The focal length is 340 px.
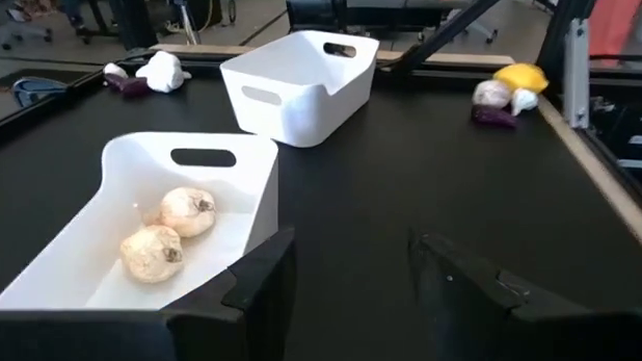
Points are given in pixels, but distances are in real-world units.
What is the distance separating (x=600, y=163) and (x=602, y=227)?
0.12 m

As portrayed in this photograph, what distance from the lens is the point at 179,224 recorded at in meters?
0.27

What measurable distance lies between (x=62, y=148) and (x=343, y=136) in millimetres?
350

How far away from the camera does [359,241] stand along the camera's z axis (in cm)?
28.7

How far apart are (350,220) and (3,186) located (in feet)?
1.22

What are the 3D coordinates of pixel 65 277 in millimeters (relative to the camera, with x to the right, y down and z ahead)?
(-170, 64, 222)

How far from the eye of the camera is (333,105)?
15.90 inches

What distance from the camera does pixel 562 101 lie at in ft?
1.53

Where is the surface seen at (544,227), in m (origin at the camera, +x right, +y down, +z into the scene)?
(0.198, 0.041, 0.294)

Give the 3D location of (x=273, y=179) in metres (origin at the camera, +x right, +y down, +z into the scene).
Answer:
(-0.035, -0.001, 0.247)

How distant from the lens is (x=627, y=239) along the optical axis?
28.0 cm

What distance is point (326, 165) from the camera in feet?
1.23

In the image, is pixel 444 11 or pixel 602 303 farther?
pixel 444 11

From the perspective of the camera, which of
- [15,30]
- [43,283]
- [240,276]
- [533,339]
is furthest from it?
[15,30]

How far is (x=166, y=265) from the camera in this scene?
0.24 meters

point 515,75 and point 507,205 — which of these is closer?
point 507,205

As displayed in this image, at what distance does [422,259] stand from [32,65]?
420.0 cm

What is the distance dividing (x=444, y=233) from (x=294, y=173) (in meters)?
0.16

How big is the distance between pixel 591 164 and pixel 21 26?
5449mm

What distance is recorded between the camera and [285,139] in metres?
0.40

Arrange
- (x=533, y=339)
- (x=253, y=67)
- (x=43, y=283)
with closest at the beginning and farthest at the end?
(x=533, y=339) → (x=43, y=283) → (x=253, y=67)

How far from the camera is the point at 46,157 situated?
40.3 cm

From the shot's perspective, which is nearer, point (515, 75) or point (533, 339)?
point (533, 339)
